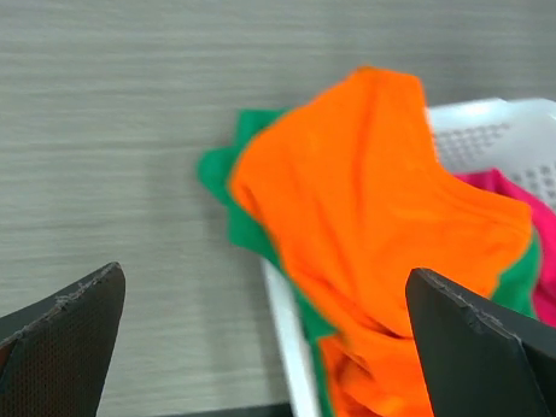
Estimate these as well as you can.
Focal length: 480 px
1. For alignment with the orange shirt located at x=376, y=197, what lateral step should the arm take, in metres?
It's 0.065 m to the right.
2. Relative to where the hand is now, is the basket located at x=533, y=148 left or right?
Right, no doubt.
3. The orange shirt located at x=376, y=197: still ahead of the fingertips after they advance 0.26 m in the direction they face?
no
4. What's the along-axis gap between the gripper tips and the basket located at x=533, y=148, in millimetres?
209 mm more.
